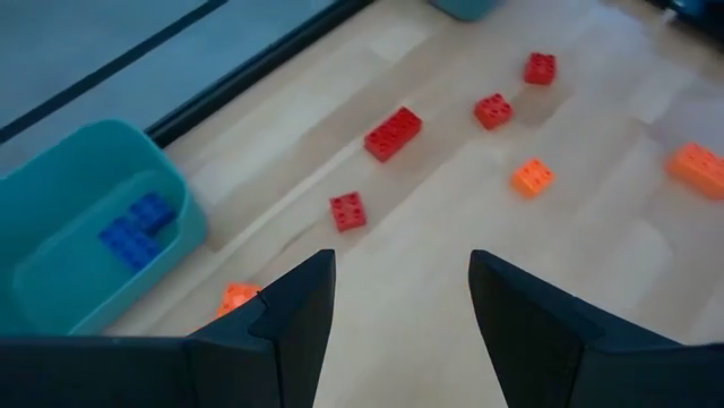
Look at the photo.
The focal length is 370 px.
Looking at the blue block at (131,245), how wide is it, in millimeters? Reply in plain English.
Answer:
The width of the blue block at (131,245) is 29 mm.
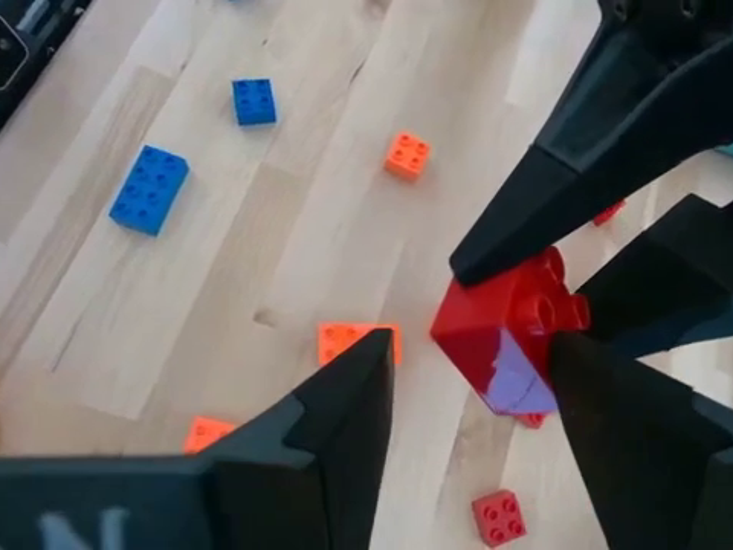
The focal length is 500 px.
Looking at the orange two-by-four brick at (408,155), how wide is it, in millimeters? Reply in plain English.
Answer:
The width of the orange two-by-four brick at (408,155) is 34 mm.
